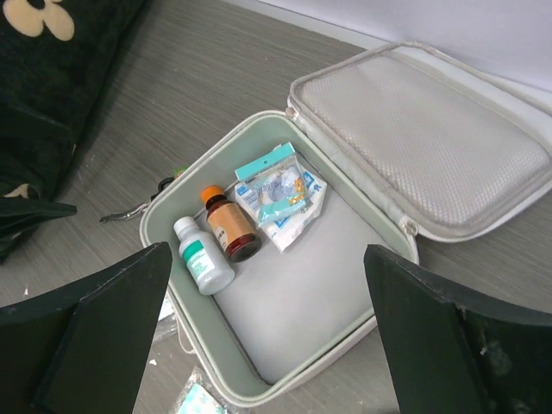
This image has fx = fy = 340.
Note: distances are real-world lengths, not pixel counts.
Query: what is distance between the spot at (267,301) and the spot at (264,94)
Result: About 303 millimeters
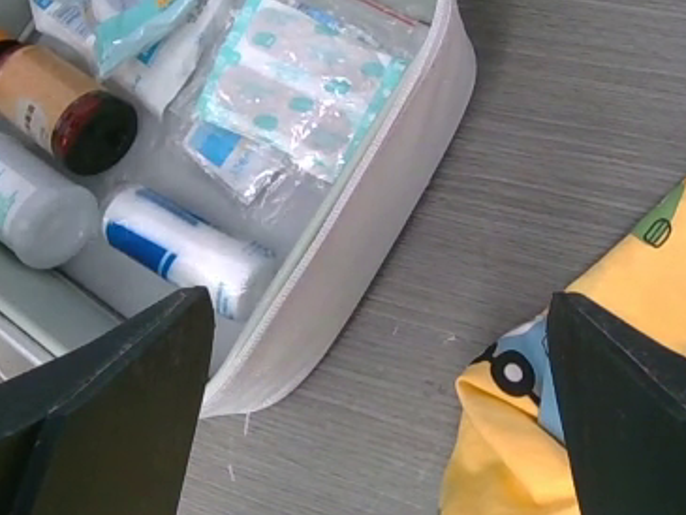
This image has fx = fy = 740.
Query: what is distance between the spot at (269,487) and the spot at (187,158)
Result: About 167 millimeters
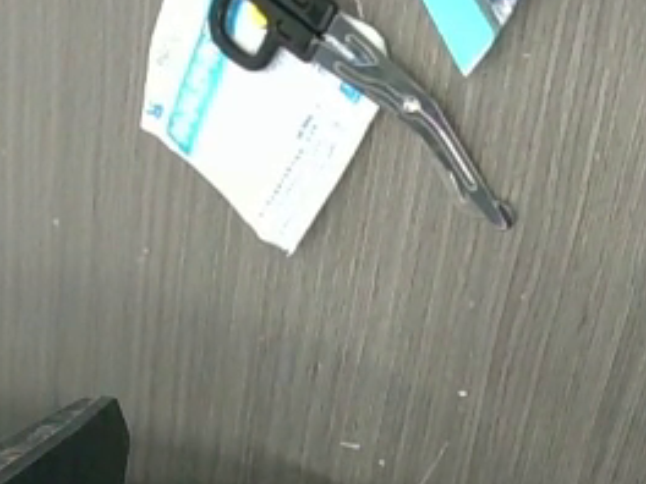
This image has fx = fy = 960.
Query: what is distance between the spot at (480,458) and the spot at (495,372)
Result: About 37 millimeters
